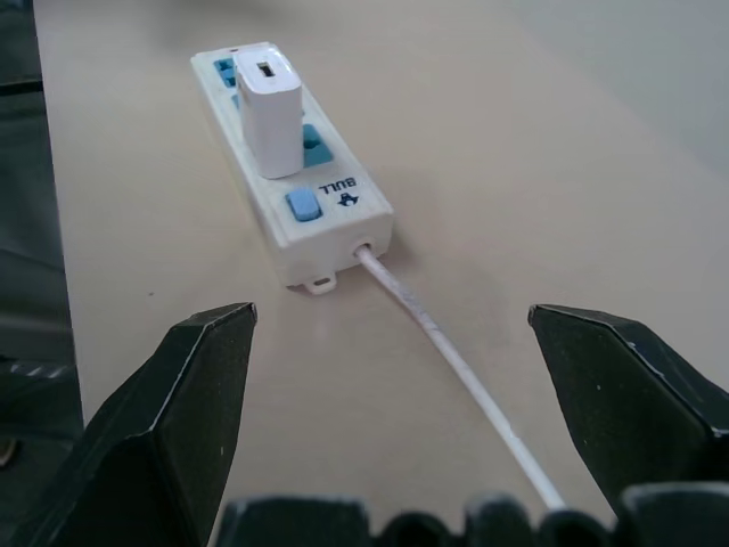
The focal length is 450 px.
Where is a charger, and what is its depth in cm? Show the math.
Position in the image: (270, 109)
Opposite edges: (264, 43), (280, 177)
Size in the image = √((280 − 264)² + (177 − 43)²) = 135 px
Real size ≈ 6.0 cm
Distance = focal length × real size / size in the image = 450 × 6.0 / 135 = 20.0 cm
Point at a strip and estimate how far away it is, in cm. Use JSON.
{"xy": [299, 218], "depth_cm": 19.9}
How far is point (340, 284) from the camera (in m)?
0.225
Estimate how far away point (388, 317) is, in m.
0.215
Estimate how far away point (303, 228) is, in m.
0.197
